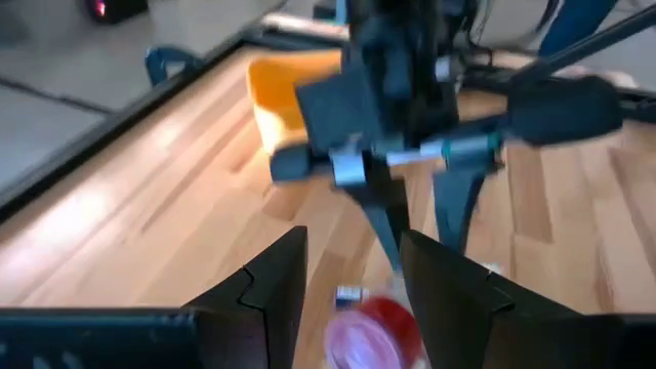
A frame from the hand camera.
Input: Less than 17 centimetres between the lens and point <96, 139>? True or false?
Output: false
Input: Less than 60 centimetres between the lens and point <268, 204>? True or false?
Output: true
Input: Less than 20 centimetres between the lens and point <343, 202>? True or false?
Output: false
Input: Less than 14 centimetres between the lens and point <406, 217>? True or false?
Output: false
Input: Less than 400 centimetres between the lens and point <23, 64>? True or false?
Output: true
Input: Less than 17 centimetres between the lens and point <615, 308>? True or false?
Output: false
